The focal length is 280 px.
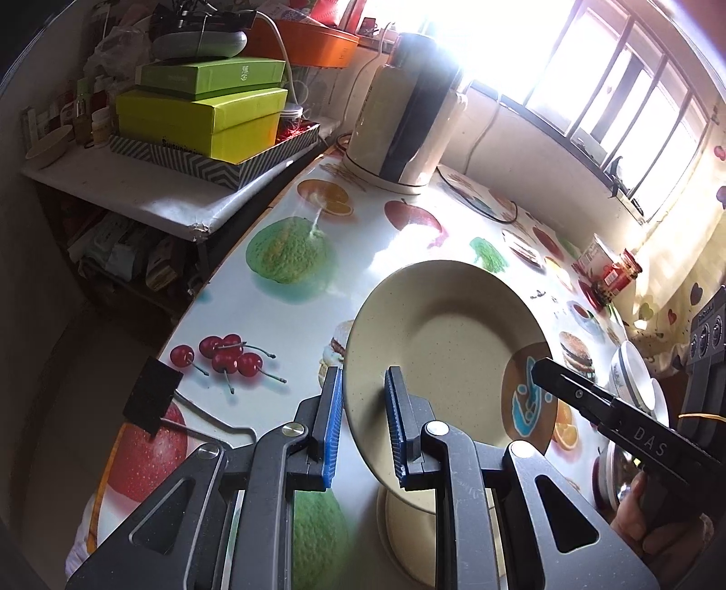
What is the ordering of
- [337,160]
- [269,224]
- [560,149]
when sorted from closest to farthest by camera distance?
[269,224]
[337,160]
[560,149]

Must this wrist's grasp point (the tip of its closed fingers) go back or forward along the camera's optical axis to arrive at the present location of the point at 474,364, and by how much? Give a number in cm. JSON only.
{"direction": "forward", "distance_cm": 1.9}

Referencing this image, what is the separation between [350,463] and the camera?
0.162 metres

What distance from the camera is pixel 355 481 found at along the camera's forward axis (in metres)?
0.156

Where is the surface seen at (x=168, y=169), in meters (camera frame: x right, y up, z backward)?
(-0.266, 0.186, -0.283)

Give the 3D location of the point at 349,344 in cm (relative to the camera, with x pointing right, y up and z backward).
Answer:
(-0.5, -1.8, -12.3)

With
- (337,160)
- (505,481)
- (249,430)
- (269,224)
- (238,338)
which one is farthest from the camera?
(337,160)

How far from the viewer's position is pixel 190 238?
0.242 metres

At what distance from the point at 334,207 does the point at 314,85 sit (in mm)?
342

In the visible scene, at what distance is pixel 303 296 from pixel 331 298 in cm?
2.4

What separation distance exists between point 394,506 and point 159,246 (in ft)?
1.941

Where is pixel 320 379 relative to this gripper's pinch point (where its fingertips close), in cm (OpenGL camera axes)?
(-2.9, -1.9, -6.2)

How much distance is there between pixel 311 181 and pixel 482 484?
0.361m

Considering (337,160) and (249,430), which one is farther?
(337,160)

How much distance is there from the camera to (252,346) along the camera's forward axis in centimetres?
19.0

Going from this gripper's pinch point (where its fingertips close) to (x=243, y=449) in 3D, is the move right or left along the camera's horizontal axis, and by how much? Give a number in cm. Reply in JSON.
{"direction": "left", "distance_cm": 3.5}

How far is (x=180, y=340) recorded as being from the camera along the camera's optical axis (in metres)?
0.173

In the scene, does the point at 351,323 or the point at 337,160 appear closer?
the point at 351,323

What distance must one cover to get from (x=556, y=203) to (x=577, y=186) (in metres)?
0.081

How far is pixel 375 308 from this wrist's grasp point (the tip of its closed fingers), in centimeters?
3.4

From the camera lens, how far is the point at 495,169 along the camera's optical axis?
1.832 ft

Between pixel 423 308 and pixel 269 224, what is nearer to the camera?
pixel 423 308

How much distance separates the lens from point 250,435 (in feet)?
0.505

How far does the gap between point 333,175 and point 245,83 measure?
0.617 feet

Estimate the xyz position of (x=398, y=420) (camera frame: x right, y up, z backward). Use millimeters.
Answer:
(12, -37, -84)

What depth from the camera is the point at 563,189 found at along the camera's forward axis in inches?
20.76

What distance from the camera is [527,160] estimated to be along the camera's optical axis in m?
0.516
